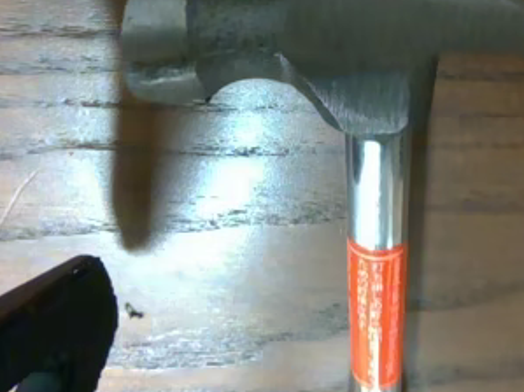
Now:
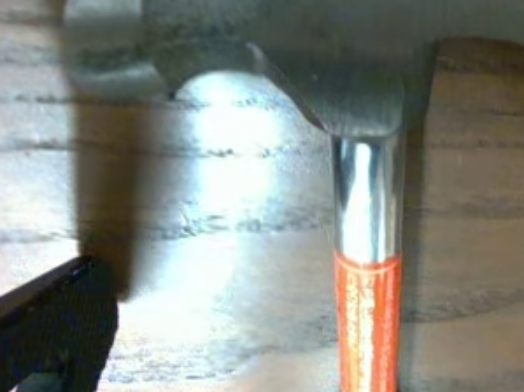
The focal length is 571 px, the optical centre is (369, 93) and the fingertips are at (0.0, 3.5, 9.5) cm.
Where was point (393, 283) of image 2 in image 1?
[400, 269]
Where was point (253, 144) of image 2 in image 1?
[274, 144]
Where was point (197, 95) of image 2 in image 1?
[225, 100]
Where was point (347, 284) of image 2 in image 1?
[359, 269]
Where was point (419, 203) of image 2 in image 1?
[423, 199]
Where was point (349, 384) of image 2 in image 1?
[359, 365]
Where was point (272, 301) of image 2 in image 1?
[288, 291]
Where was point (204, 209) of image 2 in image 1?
[228, 203]
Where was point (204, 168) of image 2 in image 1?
[229, 166]
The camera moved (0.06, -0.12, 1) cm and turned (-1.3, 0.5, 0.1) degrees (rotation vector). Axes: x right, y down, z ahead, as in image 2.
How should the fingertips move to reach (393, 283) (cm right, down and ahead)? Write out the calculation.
Match in image 1: (400, 269)
Lens distortion: small
With the camera's turn undone = (400, 269) rotated by (1.3, -0.5, -0.1) degrees = (395, 255)
Parallax in y = 255 - 283 = -28 px
Pixels from centre = 255 - 93 = 162 px
Depth = (focal length * move down - pixels from centre * move ahead) / parallax = (571 * (-0.12) - 162 * 1) / (-28) = (-68.52 - 162) / (-28) = -230.52 / (-28) = 8.2 cm
Right of the camera = (x - centre x) * depth / focal length = (393 - 369) * 8.2 / 571 = 0.3 cm
Down from the camera = (y - centre y) * depth / focal length = (283 - 93) * 8.2 / 571 = 2.7 cm
From the fingertips = (right, down, depth) - fingertips = (0.3, 2.7, 8.2) - (0.0, 3.5, 9.5) = (0.3, -0.8, -1.3) cm
Between the fingers? maybe
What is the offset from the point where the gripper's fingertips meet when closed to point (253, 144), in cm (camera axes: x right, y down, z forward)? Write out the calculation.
Match in image 1: (274, 144)
Lens distortion: small
With the camera's turn undone = (274, 144) rotated by (1.3, -0.5, -0.1) degrees = (269, 131)
Parallax in x = 269 - 253 = 16 px
Pixels from centre = 269 - 369 = -100 px
Depth = (focal length * move right - pixels from centre * move ahead) / parallax = (571 * 0.06 - (-100) * 1) / 16 = (34.26 - (-100)) / 16 = 134.26 / 16 = 8.4 cm
Right of the camera = (x - centre x) * depth / focal length = (253 - 369) * 8.4 / 571 = -1.7 cm
Down from the camera = (y - centre y) * depth / focal length = (144 - 93) * 8.4 / 571 = 0.8 cm
From the fingertips = (right, down, depth) - fingertips = (-1.7, 0.8, 8.4) - (0.0, 3.5, 9.5) = (-1.7, -2.7, -1.1) cm
Between the fingers? no
